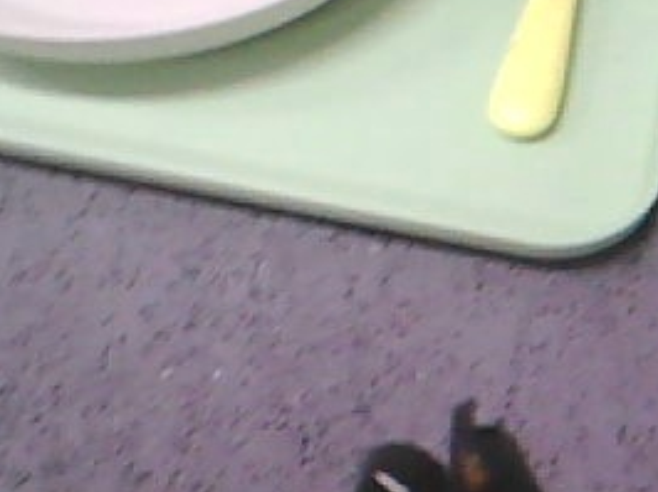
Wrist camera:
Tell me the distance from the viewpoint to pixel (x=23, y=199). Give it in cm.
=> ~37.9 cm.
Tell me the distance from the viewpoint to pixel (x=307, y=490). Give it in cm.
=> ~31.6 cm.
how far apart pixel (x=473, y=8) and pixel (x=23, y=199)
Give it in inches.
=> ~6.4 in.
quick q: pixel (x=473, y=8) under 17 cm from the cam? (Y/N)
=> N.
